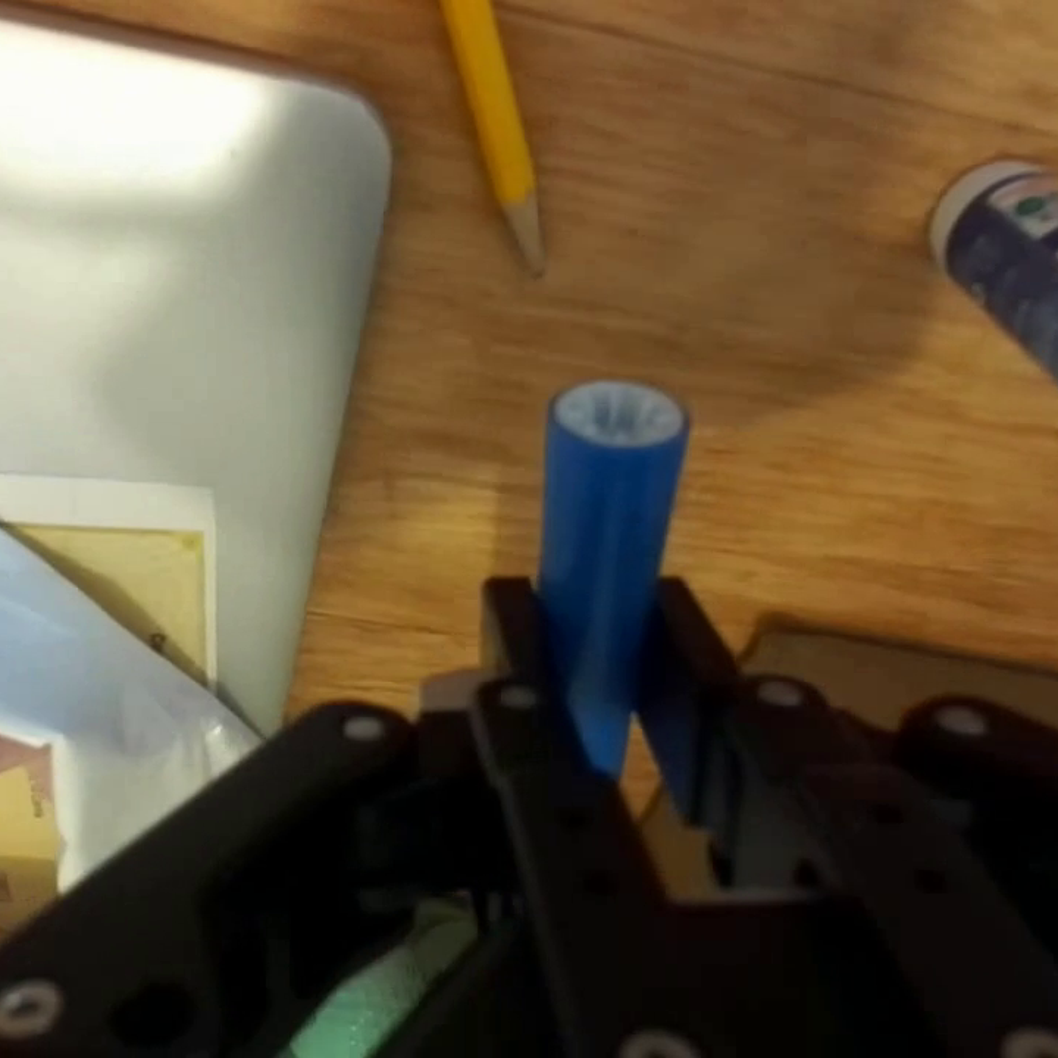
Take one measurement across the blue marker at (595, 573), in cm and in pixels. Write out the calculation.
Real span ≈ 1.6 cm
Edges: (541, 563), (655, 585)
Span in pixels = √((655 − 541)² + (585 − 563)²) = 116 px
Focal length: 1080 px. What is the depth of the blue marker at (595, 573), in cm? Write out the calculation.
Distance from the camera = focal length × real span / span in pixels = 1080 × 1.6 / 116 = 14.9 cm
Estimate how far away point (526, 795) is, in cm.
10.1
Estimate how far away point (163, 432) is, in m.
0.209
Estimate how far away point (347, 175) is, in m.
0.182
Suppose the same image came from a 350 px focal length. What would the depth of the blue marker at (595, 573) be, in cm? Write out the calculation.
Distance from the camera = focal length × real span / span in pixels = 350 × 1.6 / 116 = 4.8 cm
